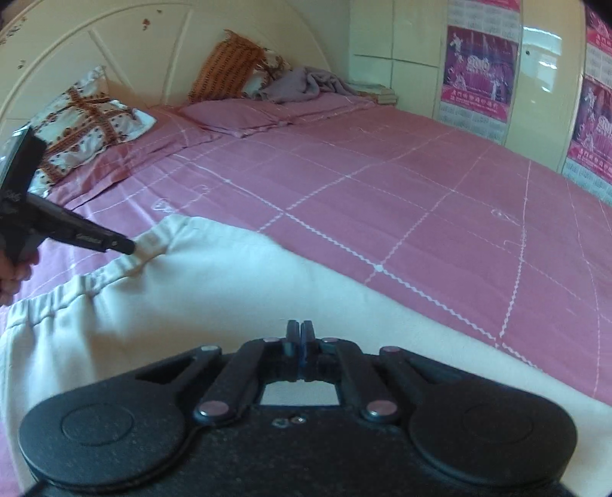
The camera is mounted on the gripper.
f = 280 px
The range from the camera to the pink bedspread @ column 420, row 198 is 0.416 m.
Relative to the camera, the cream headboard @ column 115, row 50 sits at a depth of 0.585 m.
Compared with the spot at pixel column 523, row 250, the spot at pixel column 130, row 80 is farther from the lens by 0.367 m.
